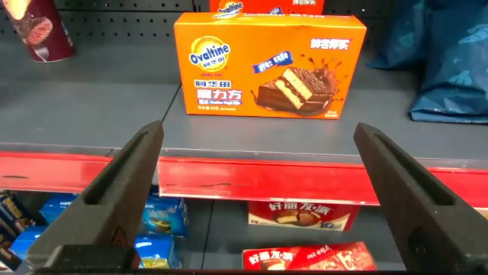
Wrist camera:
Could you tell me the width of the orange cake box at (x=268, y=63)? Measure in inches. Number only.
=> 4.8
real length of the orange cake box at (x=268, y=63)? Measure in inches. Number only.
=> 8.2
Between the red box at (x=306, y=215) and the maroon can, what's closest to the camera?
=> maroon can
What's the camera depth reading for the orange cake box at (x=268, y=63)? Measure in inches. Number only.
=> 11.6
